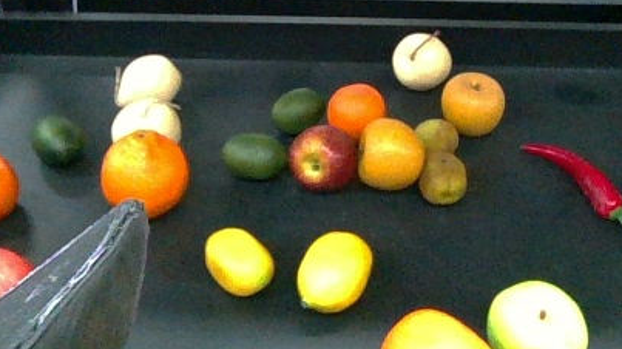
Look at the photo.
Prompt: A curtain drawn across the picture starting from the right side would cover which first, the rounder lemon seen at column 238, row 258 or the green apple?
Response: the green apple

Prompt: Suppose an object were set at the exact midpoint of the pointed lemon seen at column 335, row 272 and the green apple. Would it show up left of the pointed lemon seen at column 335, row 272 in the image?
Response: no

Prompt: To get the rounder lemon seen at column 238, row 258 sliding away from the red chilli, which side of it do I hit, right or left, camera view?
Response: right

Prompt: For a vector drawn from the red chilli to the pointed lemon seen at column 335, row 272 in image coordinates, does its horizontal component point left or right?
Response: left

